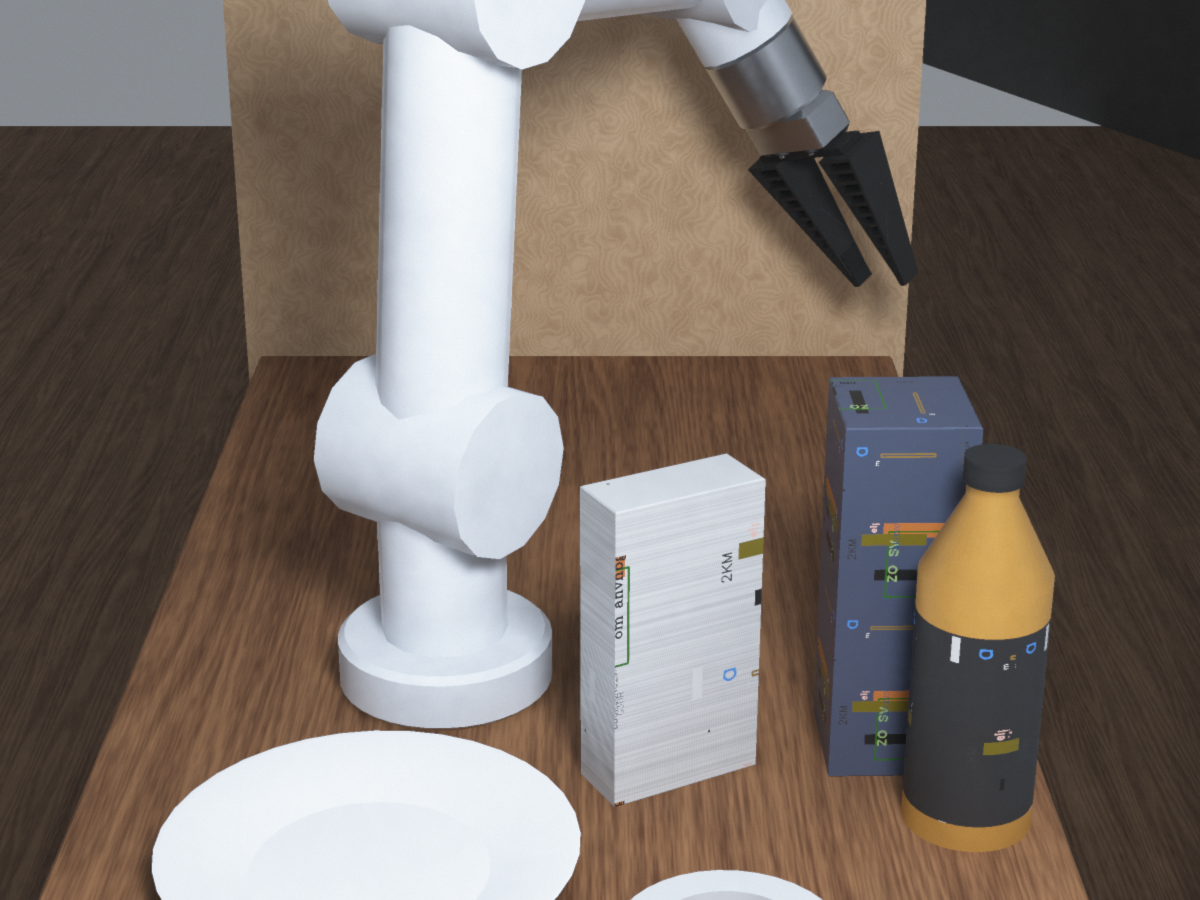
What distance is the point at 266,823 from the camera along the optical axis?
43.02 inches

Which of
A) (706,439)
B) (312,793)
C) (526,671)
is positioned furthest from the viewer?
(706,439)

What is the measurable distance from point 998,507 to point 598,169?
0.723 m

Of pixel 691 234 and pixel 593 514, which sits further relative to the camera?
pixel 691 234

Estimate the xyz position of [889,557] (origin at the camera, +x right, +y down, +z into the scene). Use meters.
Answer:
(0.151, 0.056, 1.094)

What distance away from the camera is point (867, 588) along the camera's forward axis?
3.611 ft

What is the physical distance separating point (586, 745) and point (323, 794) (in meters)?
0.143

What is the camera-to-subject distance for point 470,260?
1.116m

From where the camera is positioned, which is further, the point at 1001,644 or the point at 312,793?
the point at 312,793

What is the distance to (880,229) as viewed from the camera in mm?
1512

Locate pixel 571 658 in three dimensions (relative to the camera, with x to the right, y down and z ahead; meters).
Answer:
(-0.017, 0.126, 1.268)

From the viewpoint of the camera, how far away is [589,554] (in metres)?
1.085

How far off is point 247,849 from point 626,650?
218mm

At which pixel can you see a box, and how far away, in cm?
(670, 626), 109.2 cm

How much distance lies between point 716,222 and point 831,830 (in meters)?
0.706

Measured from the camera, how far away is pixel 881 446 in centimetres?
106.9

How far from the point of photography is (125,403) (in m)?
3.760

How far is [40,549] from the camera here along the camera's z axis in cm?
321.7
